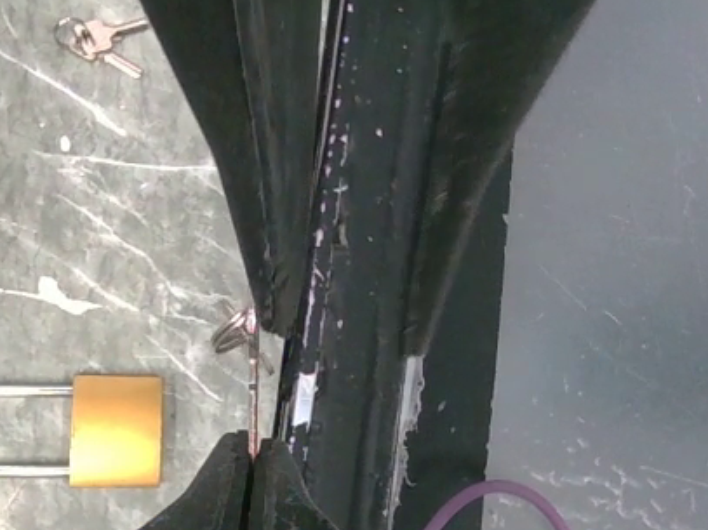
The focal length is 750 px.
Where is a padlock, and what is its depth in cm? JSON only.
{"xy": [115, 449], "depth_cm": 37.6}
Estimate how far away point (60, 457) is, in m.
0.386
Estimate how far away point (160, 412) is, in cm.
38.3
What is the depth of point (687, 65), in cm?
50.2
